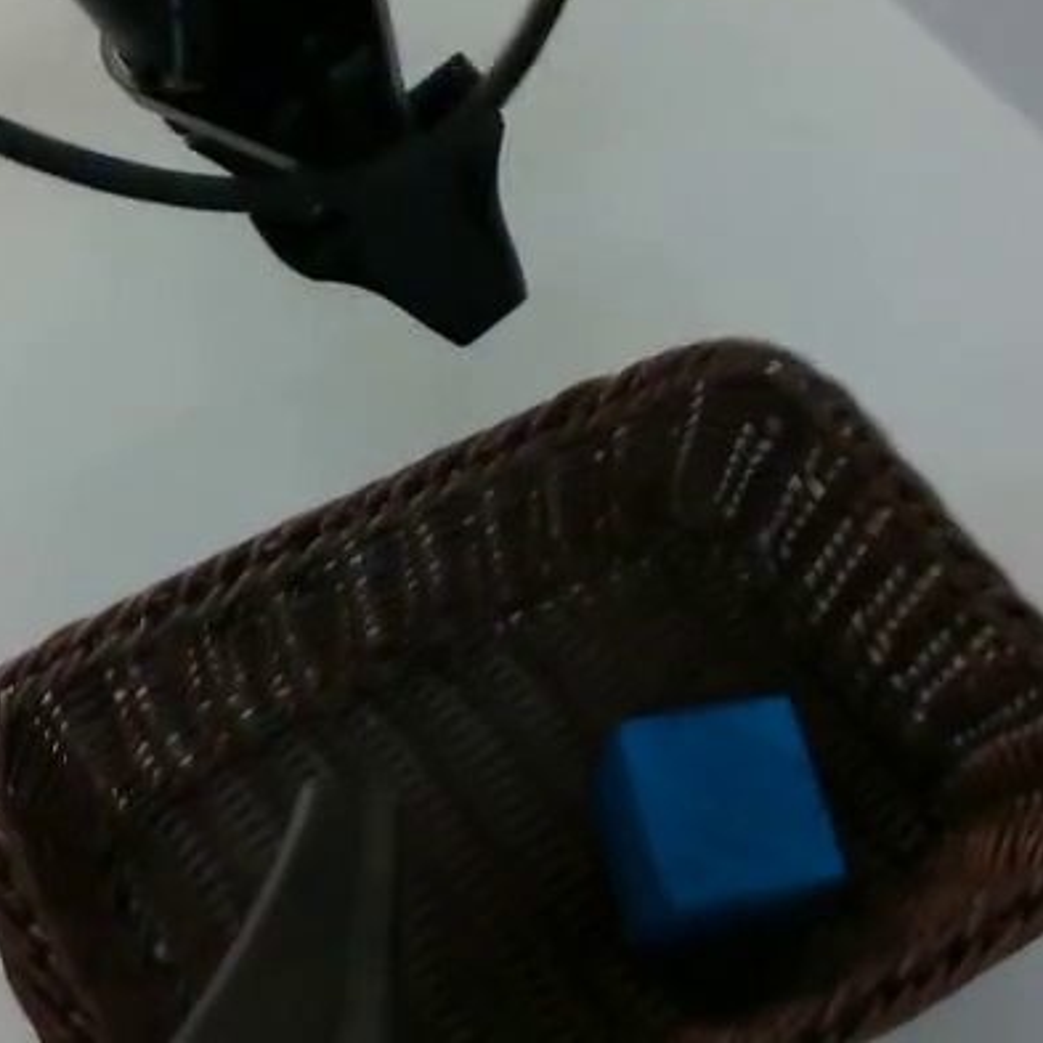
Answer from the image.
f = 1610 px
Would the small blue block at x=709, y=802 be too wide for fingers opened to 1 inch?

yep

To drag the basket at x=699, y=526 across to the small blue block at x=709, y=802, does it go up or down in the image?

down

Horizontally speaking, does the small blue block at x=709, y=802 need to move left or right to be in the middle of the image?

left

